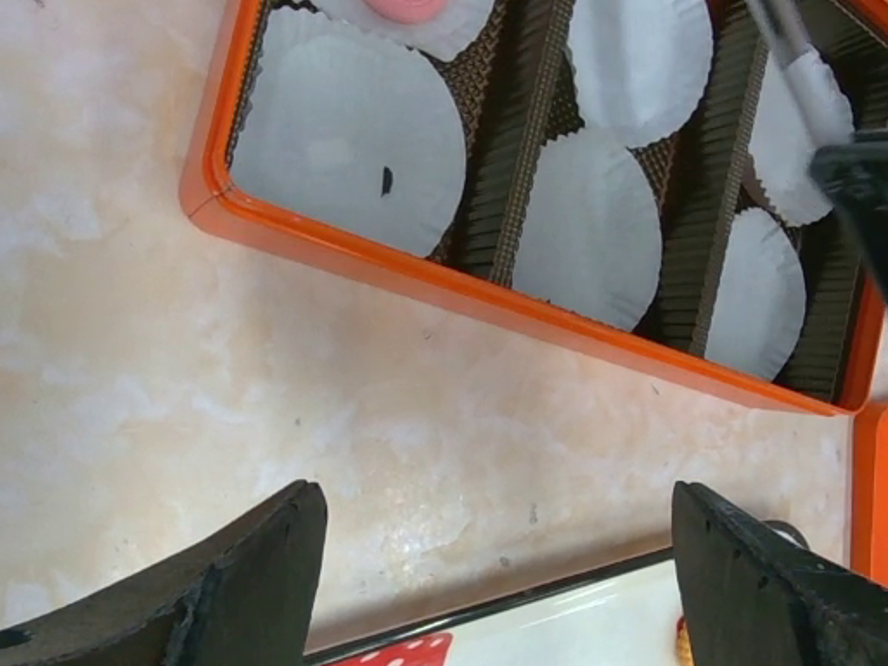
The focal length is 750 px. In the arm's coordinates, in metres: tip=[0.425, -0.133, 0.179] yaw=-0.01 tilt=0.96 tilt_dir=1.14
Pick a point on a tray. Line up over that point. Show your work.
Tray: at (506, 76)
Going straight down, the gripper lands at: (286, 443)
Offset right in the image: about 0.079 m
Offset up in the image: about 0.145 m
Image right, in the arm's axes = (cos(yaw), sin(yaw)) = (cos(-0.01), sin(-0.01)) = (1.000, -0.010)
Image up, in the arm's axes = (-sin(yaw), cos(yaw)) = (0.010, 1.000)
Move = offset right * image right + offset up * image up = 0.079 * (1.000, -0.010) + 0.145 * (0.010, 1.000) = (0.080, 0.144) m
New position = tip + move = (0.425, -0.133) + (0.080, 0.144) = (0.505, 0.011) m
Distance to move = sqrt(0.080^2 + 0.144^2) = 0.165 m
Lined up before the move (within 0.02 m)? 0.165 >= 0.02, so no
